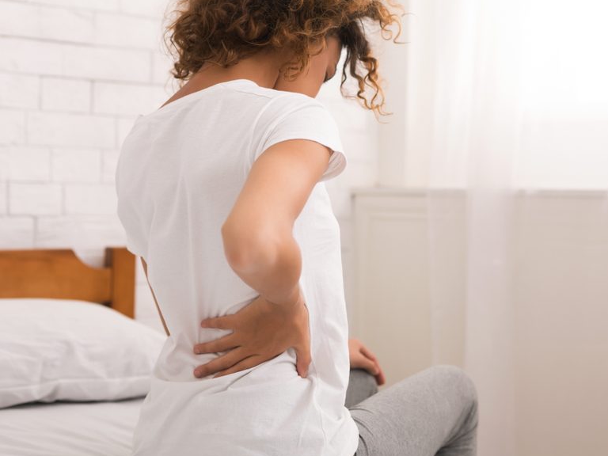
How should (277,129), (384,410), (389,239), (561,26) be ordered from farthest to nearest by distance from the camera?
(389,239) → (561,26) → (384,410) → (277,129)

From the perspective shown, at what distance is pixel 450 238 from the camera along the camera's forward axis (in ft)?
7.04

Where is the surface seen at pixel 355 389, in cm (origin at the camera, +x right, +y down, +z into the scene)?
(9, 29, 139)

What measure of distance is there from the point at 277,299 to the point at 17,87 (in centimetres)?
149

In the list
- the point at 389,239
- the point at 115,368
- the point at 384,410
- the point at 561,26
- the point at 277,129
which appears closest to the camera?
the point at 277,129

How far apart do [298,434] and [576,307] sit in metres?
1.24

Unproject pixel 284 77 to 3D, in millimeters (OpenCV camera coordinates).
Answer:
(-26, -204, 1034)

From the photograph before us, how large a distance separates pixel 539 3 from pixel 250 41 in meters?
1.20

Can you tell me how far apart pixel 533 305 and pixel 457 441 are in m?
0.83

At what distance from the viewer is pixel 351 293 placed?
8.89 feet

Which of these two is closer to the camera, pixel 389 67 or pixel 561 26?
pixel 561 26

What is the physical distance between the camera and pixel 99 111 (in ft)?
7.04

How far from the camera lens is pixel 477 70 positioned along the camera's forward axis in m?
2.04

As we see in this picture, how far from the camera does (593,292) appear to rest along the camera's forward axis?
1874 millimetres

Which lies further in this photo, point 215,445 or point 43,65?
point 43,65

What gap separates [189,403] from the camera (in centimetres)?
91

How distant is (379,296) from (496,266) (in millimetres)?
656

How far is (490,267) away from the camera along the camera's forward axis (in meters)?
1.99

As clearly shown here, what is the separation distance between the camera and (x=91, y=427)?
1395mm

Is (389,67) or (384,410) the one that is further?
(389,67)

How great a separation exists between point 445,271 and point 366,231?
1.71 feet

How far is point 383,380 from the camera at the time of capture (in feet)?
4.91

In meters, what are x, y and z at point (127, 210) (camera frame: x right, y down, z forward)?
(-0.24, -0.02, 1.04)
